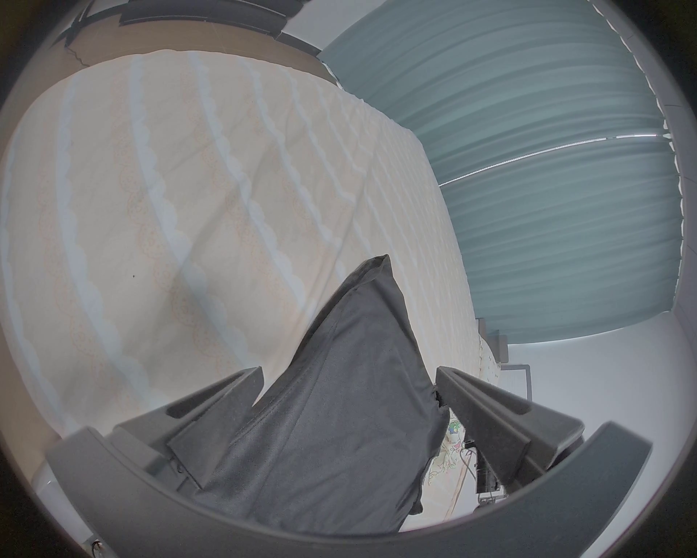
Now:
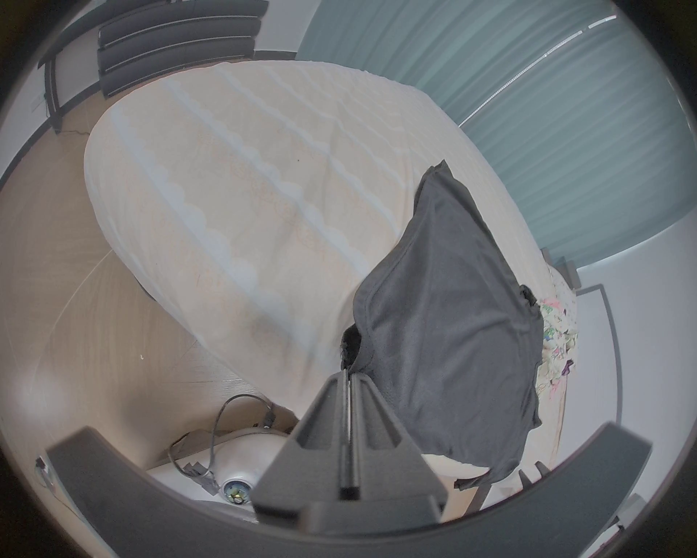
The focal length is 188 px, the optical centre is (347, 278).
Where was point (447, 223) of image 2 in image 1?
[352, 350]
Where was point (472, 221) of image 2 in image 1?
[397, 330]
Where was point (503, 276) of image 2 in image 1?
[411, 387]
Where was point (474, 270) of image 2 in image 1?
[370, 400]
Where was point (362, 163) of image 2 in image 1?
[248, 267]
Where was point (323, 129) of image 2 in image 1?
[210, 198]
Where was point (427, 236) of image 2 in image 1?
[305, 385]
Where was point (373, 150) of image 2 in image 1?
[282, 237]
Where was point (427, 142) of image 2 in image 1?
[386, 213]
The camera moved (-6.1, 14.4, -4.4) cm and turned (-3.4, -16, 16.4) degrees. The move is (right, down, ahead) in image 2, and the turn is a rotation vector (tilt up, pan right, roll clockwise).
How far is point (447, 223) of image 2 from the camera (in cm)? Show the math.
In image 1: (352, 350)
Lens distortion: too large to triangulate
Depth by eye ≈ 25.8 cm
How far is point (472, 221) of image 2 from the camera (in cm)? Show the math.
In image 1: (397, 330)
Lens distortion: too large to triangulate
Depth by eye ≈ 32.2 cm
